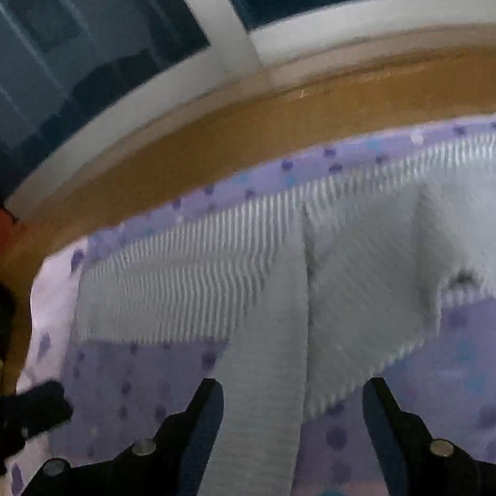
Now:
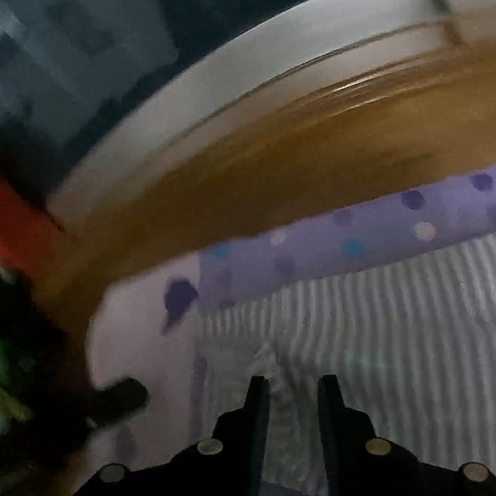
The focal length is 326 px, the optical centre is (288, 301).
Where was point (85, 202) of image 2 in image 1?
[34, 202]
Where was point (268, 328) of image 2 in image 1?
[106, 269]
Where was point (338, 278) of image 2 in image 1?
[139, 245]
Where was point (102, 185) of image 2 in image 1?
[45, 190]
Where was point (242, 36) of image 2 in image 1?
[128, 94]
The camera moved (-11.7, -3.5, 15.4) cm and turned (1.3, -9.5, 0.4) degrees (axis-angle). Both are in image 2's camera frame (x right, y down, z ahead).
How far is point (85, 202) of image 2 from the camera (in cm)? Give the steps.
In image 1: (34, 202)
Lens distortion: too large to triangulate
Estimated depth ≈ 37.8 cm
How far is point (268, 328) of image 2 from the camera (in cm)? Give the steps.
In image 1: (106, 269)
Lens distortion: too large to triangulate
Estimated depth ≈ 14.5 cm
